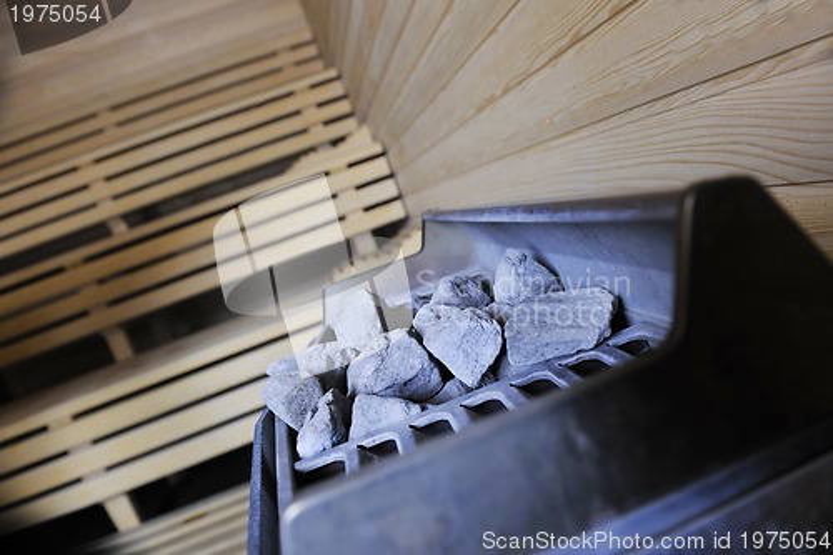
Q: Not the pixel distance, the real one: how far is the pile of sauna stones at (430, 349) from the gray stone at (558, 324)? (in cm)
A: About 12.5 cm.
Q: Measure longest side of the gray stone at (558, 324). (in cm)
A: About 9.8 cm.
